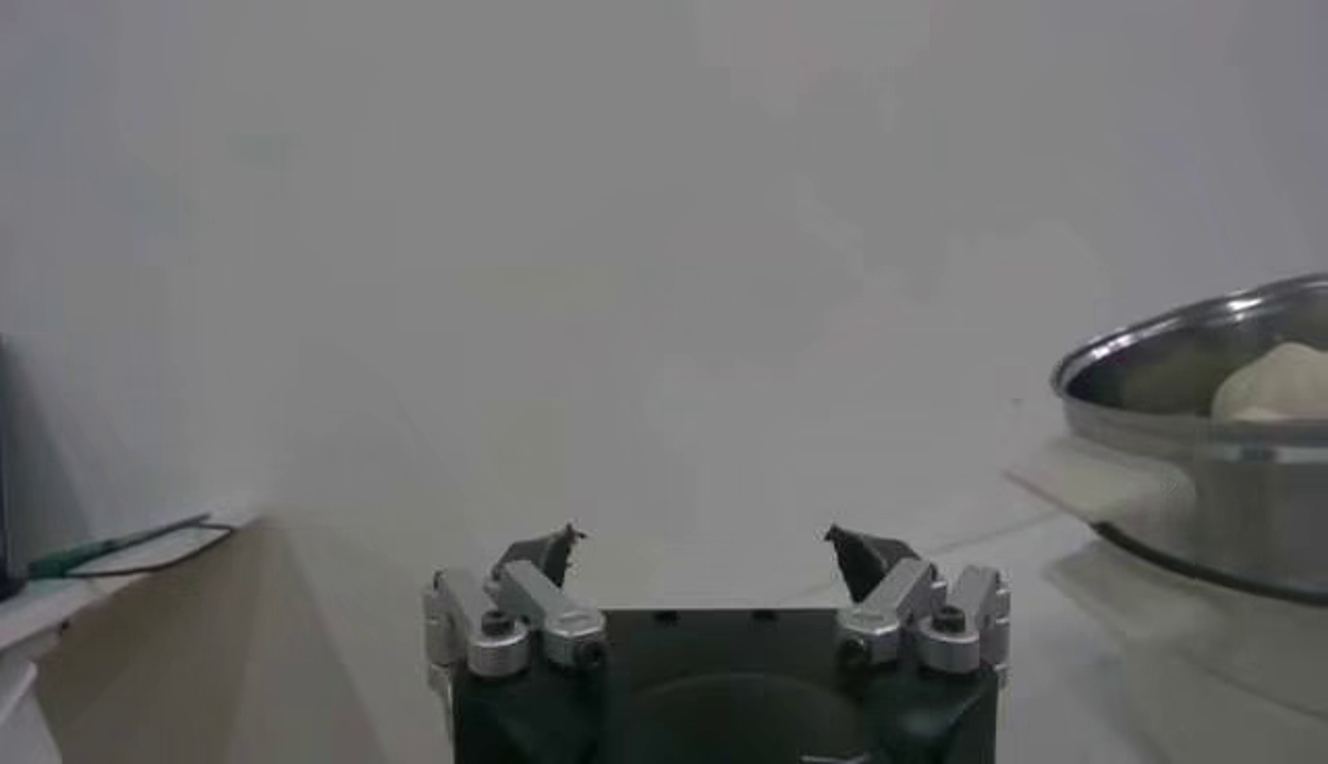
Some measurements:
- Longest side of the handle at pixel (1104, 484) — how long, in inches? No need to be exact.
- about 3 inches
